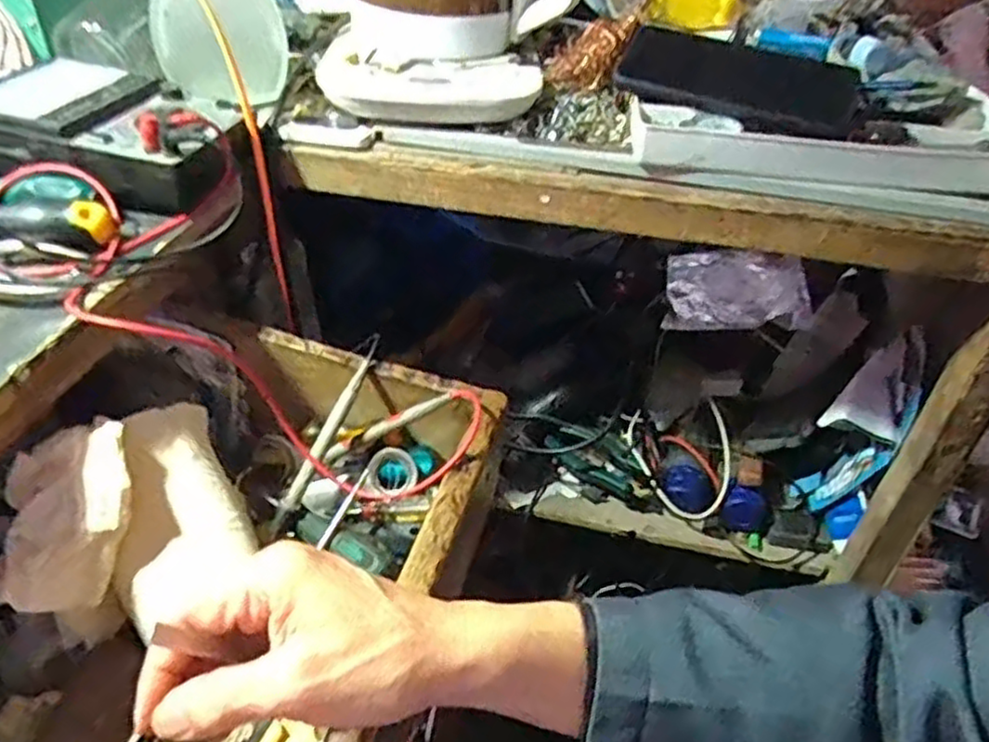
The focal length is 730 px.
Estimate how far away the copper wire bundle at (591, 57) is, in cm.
56.6
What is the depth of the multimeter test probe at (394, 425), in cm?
50.7
